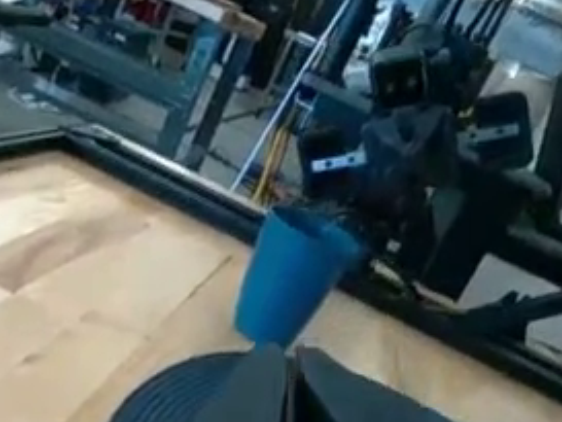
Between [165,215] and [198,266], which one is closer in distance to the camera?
[198,266]

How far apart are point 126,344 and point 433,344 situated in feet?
1.475

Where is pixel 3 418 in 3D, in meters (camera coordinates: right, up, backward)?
(-0.137, -0.102, -0.311)

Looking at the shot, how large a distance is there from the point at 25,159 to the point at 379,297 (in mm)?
441

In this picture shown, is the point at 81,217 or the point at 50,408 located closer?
the point at 50,408

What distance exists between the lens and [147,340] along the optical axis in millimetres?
437

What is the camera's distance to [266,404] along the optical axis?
8.0 cm

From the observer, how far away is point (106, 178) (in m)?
0.792

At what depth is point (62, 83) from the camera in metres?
3.645

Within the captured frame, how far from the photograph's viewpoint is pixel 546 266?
123.5 centimetres

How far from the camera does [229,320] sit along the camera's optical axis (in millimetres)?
555

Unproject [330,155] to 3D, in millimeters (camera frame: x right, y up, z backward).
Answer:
(42, 48, -604)

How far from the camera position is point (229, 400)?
0.267 ft

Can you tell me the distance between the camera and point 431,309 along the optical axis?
794mm

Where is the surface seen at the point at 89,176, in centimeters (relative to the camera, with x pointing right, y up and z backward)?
(-22.7, 4.1, -77.5)

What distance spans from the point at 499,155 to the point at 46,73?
11.372 feet

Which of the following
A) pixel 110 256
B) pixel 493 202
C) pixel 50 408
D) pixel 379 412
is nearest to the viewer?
pixel 379 412

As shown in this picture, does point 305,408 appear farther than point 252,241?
No

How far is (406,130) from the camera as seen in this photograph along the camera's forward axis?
1.865 feet

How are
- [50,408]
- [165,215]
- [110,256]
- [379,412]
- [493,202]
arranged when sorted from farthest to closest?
1. [493,202]
2. [165,215]
3. [110,256]
4. [50,408]
5. [379,412]

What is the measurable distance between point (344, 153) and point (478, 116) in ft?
0.376

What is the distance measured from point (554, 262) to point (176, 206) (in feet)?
2.479

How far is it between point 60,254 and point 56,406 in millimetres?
184
